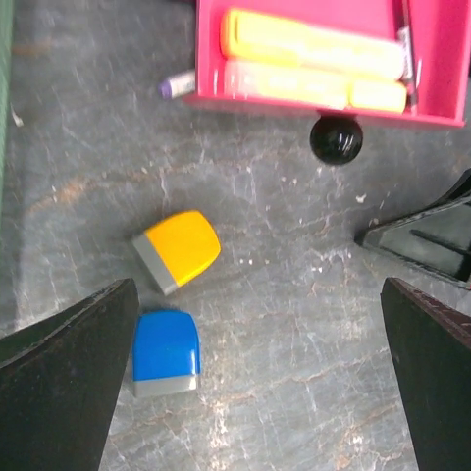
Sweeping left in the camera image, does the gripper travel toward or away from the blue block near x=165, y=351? Toward
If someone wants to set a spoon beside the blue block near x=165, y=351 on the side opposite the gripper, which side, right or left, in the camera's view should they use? Left
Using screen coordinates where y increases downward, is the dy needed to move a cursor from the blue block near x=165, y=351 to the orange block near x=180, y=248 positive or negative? Negative
